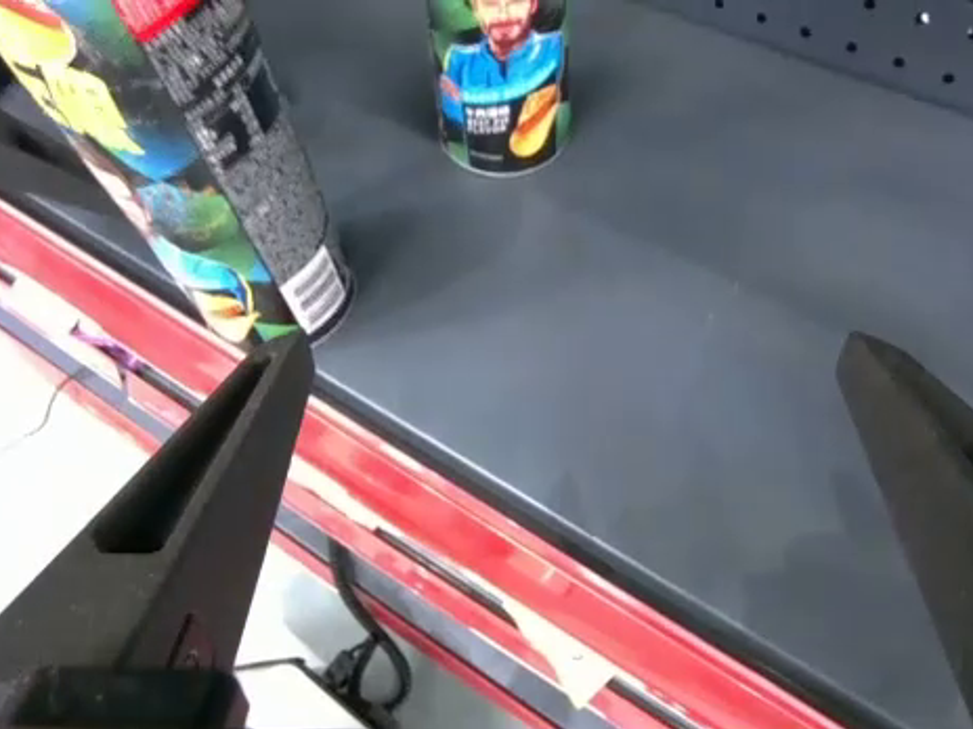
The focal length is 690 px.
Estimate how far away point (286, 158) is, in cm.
21.3
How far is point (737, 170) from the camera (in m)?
0.327
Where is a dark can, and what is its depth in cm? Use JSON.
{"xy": [502, 38], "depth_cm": 26.3}
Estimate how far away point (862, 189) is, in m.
0.320
